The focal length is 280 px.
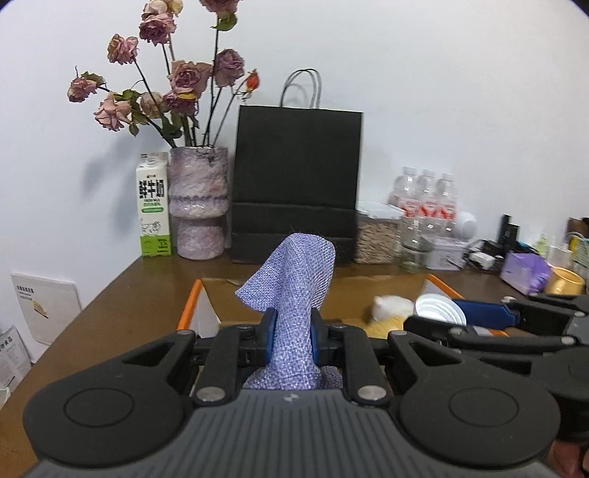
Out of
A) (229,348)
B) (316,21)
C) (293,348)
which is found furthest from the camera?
(316,21)

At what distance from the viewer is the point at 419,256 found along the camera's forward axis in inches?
23.00

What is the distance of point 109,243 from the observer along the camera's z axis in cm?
67.2

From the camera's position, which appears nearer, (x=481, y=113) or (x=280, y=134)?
(x=280, y=134)

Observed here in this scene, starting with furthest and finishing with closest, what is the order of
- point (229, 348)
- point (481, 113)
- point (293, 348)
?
point (481, 113), point (293, 348), point (229, 348)

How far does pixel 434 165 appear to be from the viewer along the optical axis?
65.1 cm

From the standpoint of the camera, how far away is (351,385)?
6.3 cm

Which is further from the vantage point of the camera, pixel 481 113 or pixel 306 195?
pixel 481 113

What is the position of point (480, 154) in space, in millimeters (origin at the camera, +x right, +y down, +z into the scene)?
(557, -271, 642)

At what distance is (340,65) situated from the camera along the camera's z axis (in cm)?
56.2

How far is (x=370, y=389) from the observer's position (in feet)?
0.198

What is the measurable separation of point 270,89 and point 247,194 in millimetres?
270

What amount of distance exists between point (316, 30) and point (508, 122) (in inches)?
25.76

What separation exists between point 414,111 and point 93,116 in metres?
0.878

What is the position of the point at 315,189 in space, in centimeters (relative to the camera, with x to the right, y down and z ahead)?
(4.7, -11.5, 54.9)

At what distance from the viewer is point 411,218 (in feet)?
2.011

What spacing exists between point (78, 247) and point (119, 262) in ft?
0.552

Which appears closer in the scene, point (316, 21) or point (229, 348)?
point (229, 348)

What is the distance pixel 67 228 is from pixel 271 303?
2.771 feet

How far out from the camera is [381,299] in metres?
0.352

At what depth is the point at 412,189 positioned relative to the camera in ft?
2.105

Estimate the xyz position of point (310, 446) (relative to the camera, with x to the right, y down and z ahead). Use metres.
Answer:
(0.003, 0.039, 0.043)

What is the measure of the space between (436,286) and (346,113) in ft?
1.209
